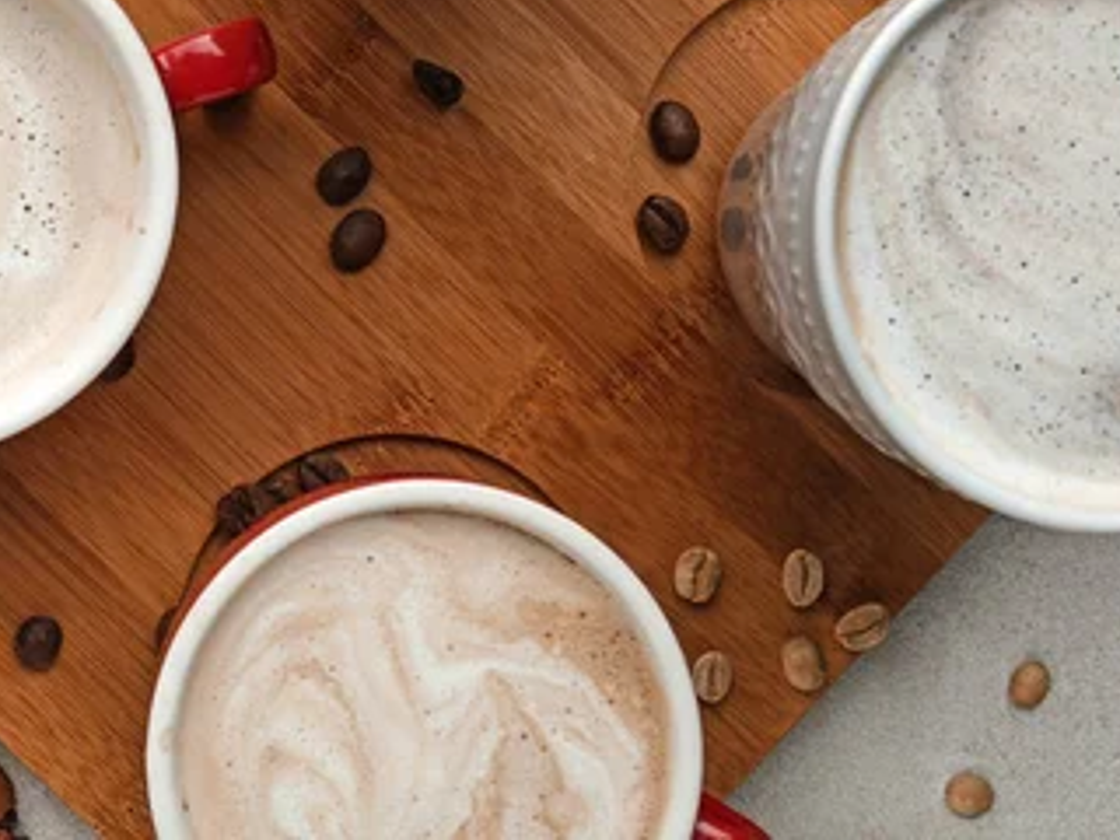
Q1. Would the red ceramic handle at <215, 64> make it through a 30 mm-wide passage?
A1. Yes

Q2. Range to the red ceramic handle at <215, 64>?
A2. 551 mm

